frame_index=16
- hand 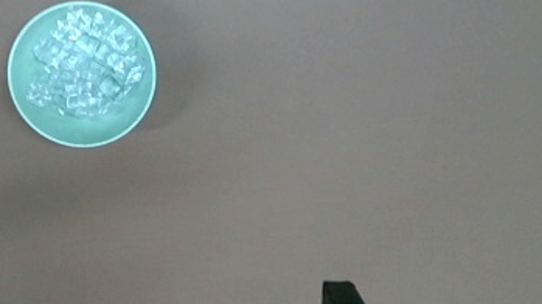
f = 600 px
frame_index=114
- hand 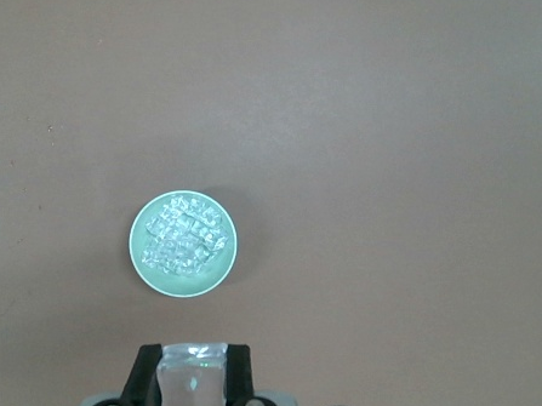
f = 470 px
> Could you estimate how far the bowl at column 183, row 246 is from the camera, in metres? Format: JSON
{"estimate_m": 0.610}
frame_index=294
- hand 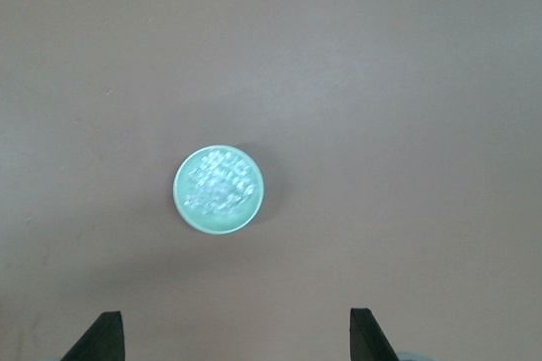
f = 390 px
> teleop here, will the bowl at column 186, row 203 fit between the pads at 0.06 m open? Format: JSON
{"estimate": false}
